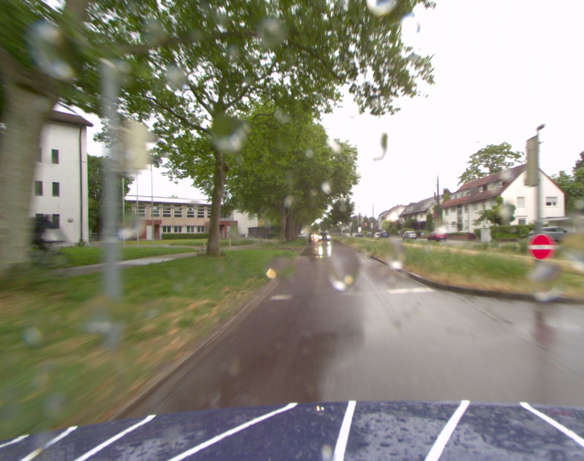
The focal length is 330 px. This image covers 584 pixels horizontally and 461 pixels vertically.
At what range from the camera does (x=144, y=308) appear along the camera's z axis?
23.2 feet

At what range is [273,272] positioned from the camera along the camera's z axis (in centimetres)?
1367

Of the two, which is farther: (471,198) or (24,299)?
(471,198)

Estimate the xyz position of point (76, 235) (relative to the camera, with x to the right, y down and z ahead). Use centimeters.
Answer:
(-1979, 55, 3611)

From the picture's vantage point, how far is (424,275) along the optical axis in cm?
958

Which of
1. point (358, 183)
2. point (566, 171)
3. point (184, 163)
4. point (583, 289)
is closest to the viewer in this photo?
point (583, 289)

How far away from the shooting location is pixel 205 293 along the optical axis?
904cm

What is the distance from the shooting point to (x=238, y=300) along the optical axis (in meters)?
8.51

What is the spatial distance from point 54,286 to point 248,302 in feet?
12.0

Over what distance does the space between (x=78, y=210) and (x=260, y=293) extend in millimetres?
32782

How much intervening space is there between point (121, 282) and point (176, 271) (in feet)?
8.42

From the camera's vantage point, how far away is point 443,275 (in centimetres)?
899

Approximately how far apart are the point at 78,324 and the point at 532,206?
2014 inches

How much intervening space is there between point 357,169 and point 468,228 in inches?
952

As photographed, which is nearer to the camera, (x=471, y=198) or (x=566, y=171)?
(x=471, y=198)

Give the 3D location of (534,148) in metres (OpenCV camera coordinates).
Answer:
(5.56, -1.89, 6.80)

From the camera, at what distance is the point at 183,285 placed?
10.1m

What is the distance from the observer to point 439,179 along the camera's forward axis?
52.1 meters

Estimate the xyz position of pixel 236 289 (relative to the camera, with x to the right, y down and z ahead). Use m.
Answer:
(-1.41, 1.62, 9.64)

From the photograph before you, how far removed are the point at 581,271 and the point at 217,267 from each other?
13.2 metres

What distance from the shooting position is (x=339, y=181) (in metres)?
38.3

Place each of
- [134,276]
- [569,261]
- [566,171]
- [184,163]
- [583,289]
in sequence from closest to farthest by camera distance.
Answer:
[583,289] → [134,276] → [569,261] → [184,163] → [566,171]

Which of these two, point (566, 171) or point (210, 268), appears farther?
point (566, 171)
